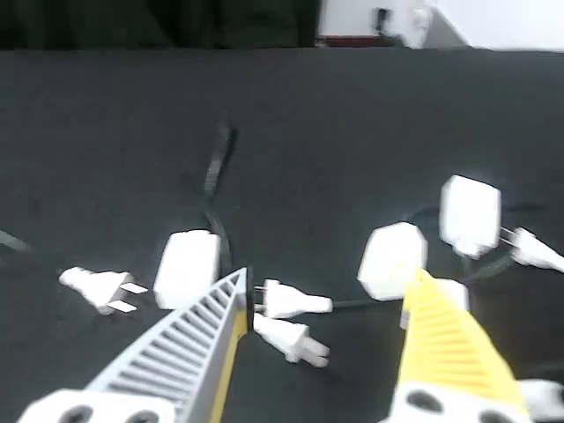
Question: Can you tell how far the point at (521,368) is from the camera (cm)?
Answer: 23.5 cm.

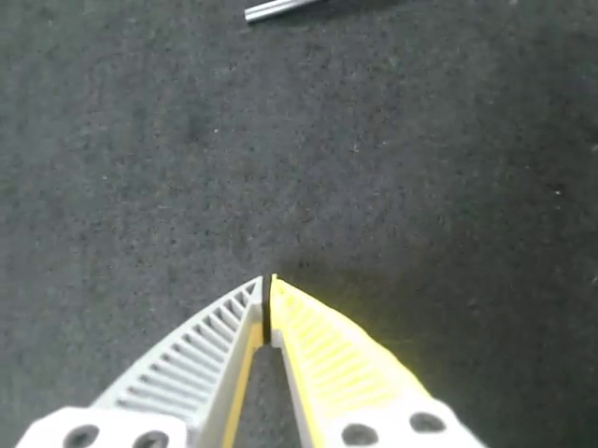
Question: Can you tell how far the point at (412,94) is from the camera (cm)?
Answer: 13.7 cm.

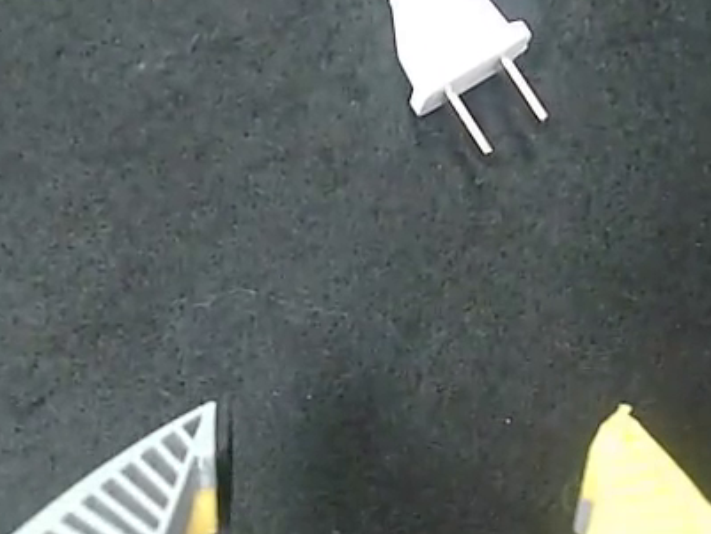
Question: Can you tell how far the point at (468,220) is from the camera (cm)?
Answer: 16.6 cm.

